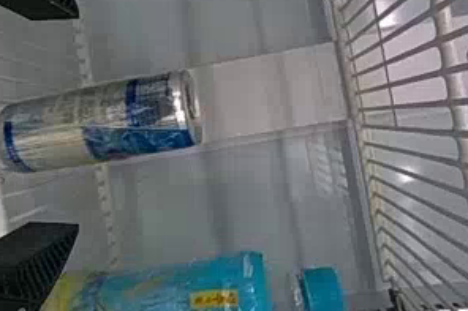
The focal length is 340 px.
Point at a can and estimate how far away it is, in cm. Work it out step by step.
Location: (136, 120)
Edge pixels: (90, 87), (102, 160)
Span in pixels = √((102 - 90)² + (160 - 87)²) = 74 px
Real span ≈ 4.9 cm
Distance = focal length · real span / span in pixels = 340 · 4.9 / 74 = 22.5 cm
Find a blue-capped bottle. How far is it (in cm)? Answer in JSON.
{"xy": [181, 284], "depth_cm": 21.8}
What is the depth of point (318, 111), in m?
0.36
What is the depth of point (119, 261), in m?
0.39
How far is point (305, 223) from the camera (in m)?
0.38
